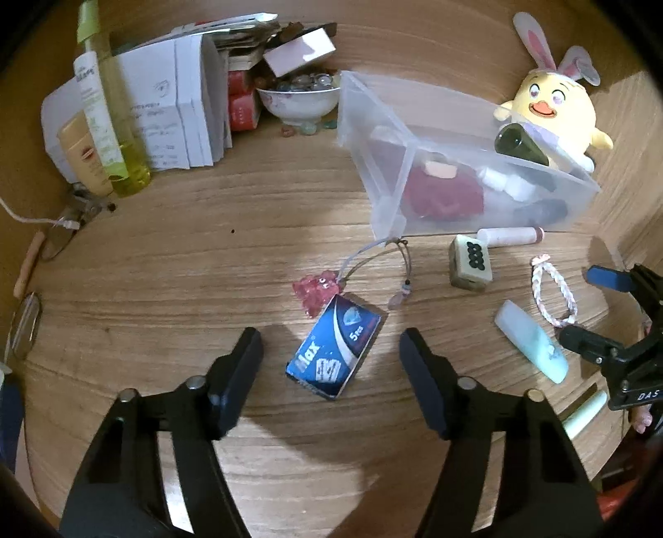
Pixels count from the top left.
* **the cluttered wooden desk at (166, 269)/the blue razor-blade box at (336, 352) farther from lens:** cluttered wooden desk
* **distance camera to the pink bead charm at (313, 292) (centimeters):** 13.8
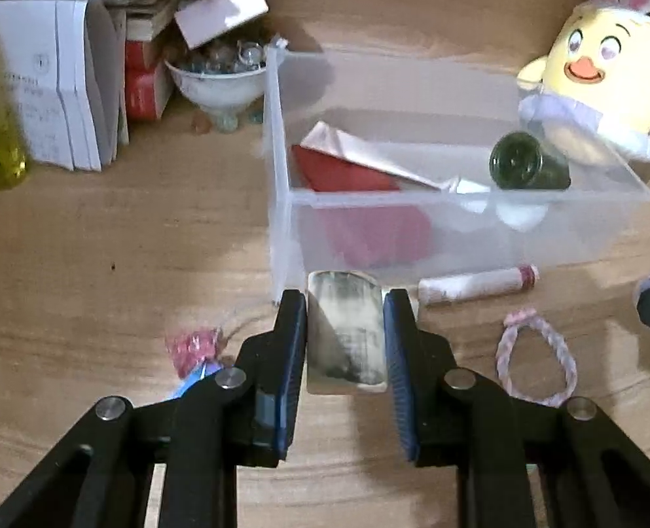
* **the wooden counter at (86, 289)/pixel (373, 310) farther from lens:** wooden counter at (86, 289)
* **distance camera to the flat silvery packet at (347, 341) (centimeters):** 12.0
